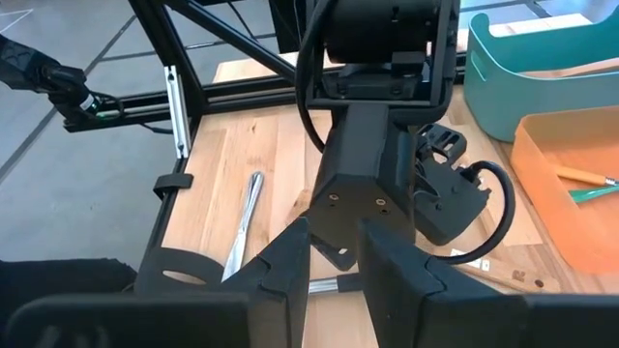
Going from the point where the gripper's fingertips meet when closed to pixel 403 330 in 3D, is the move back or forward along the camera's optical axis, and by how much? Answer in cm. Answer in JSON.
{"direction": "back", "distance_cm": 4.1}

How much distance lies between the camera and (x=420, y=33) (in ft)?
0.535

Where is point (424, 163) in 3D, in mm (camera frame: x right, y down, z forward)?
(94, -9, 251)

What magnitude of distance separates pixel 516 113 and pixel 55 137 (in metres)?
2.573

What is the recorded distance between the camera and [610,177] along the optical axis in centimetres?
39.0

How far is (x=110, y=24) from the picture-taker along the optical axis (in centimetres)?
323.6

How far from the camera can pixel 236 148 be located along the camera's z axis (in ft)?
1.720

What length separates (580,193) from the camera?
0.371 m

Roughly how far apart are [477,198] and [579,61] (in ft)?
1.530

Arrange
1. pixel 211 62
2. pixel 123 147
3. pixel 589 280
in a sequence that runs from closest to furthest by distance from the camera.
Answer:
pixel 589 280 → pixel 123 147 → pixel 211 62

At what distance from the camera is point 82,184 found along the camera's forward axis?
1744 mm

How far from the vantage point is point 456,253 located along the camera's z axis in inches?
13.91

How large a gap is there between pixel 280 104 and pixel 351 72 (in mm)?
406

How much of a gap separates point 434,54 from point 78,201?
1.981 meters

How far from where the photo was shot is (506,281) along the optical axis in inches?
12.68

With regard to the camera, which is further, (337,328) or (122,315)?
(337,328)

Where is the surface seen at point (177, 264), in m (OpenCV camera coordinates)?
(-0.150, 0.103, 0.363)

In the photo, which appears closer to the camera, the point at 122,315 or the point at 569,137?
the point at 122,315

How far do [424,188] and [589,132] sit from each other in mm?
335

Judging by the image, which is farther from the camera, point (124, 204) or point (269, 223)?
point (124, 204)

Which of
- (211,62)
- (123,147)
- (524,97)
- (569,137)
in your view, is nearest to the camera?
(524,97)

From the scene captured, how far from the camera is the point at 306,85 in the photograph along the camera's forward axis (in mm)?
182

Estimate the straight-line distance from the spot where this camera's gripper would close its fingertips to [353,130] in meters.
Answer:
0.069

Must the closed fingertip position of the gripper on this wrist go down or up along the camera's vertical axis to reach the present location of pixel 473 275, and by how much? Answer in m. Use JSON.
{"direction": "down", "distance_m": 0.090}

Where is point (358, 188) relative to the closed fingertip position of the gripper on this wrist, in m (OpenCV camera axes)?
(0.014, -0.012, 0.042)

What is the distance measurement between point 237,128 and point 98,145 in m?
1.831

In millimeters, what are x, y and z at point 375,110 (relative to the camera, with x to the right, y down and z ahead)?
(38, -35, 171)
